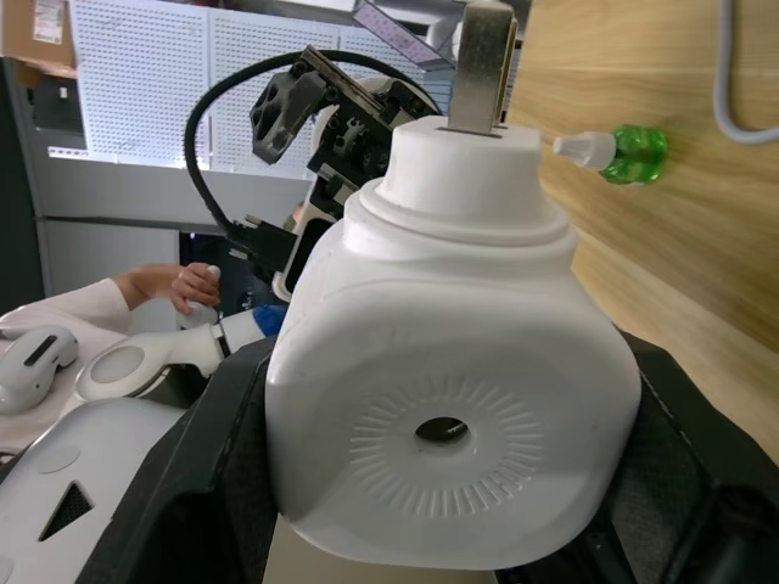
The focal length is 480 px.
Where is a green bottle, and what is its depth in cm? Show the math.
Location: (628, 155)
Edge pixels: (562, 155), (666, 155)
Size in pixels = 666 - 562 = 104 px
Real size ≈ 7.4 cm
Depth = focal length * real size / size in pixels = 480 * 7.4 / 104 = 34.2 cm
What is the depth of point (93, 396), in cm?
31.4
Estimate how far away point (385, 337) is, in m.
0.063
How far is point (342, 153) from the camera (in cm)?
19.4
